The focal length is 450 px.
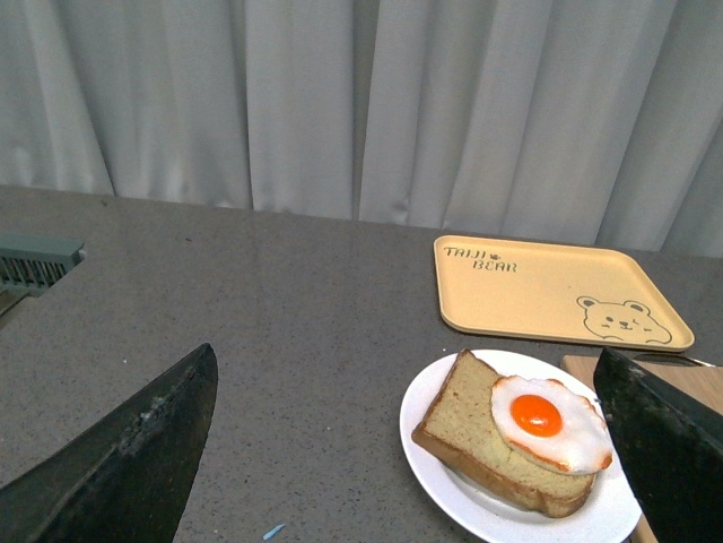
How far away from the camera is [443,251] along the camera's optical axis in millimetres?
703

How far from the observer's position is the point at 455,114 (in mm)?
658

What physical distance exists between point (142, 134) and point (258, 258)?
0.30m

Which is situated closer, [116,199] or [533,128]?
[533,128]

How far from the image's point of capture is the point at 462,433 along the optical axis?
0.34m

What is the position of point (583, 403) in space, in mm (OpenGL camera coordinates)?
(185, -104, -372)

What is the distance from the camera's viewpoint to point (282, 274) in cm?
62.3

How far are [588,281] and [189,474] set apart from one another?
0.68m

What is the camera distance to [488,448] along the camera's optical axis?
0.33 meters

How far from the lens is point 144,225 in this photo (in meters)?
0.72

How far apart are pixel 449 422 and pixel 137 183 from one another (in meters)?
0.70

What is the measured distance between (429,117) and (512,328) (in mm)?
329

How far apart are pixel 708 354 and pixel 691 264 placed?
0.25 metres

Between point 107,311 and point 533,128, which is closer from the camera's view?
point 107,311

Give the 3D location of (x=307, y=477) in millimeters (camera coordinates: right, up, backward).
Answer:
(-44, -164, -368)

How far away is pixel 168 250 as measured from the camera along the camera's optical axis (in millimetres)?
662

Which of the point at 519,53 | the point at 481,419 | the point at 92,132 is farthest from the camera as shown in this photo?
the point at 92,132

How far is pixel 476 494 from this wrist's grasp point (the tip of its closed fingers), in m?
0.30

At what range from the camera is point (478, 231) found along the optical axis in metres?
0.75

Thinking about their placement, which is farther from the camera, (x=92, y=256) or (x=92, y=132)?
(x=92, y=132)

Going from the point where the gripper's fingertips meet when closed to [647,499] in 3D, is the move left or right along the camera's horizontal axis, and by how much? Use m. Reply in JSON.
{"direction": "right", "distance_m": 0.042}

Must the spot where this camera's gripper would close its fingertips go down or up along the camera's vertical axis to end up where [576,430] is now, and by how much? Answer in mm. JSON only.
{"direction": "down", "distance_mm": 99}

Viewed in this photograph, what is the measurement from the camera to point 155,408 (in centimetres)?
7.5

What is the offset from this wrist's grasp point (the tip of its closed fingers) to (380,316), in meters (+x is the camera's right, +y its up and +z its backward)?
(0.013, -0.028, -0.455)

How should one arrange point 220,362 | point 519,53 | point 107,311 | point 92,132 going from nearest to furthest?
point 220,362, point 107,311, point 519,53, point 92,132

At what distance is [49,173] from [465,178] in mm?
732

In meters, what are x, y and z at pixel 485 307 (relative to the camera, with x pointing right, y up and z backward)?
(0.161, -0.038, -0.586)
